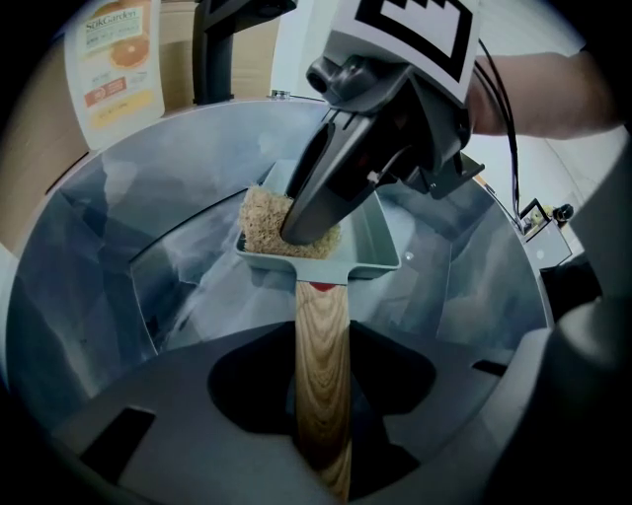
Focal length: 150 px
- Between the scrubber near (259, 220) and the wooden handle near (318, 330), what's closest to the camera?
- The wooden handle.
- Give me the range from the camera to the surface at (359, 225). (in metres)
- 0.215 m.
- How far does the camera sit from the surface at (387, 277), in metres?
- 0.171 m.
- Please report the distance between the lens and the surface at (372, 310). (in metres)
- 0.145 m.
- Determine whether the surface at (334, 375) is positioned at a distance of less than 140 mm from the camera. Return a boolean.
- True
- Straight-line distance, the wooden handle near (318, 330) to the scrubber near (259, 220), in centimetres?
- 9.3 cm.
